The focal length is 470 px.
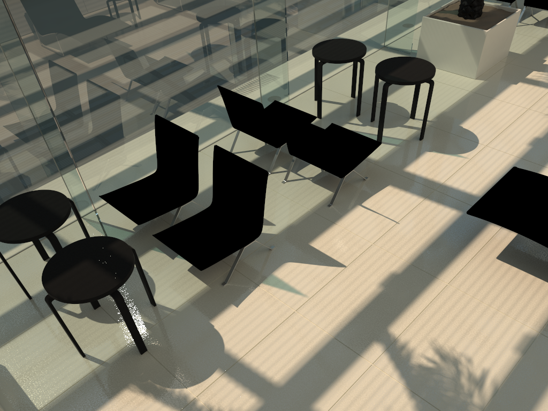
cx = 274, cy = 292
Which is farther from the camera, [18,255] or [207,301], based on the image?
[18,255]

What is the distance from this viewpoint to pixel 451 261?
4.37 metres

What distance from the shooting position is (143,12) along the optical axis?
4519 millimetres

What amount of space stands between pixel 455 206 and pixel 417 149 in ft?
3.75

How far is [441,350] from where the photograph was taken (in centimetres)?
373

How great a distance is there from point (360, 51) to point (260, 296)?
3614 mm

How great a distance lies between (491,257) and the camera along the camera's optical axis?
172 inches

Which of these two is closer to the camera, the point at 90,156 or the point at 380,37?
the point at 90,156

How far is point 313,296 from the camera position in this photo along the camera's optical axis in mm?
4192

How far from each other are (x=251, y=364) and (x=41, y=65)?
3.20 metres

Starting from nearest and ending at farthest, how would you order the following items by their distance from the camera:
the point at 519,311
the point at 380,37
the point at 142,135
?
the point at 519,311 < the point at 142,135 < the point at 380,37

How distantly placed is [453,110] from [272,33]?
2592 mm

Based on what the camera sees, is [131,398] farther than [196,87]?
No

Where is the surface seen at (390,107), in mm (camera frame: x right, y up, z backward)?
(1584, 2510, -6348)

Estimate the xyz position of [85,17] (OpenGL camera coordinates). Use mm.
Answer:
(-1682, 2458, -4171)

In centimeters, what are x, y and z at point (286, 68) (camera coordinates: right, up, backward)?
(14, 270, -561)

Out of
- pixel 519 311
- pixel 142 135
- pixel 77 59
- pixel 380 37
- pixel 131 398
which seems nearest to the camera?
pixel 131 398

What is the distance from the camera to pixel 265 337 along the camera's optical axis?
393 centimetres

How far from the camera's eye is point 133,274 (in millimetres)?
4516

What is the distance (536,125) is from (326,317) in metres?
4.07

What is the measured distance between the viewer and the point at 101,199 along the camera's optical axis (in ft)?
17.1

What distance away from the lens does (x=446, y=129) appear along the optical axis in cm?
590

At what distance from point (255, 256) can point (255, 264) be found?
0.36 ft
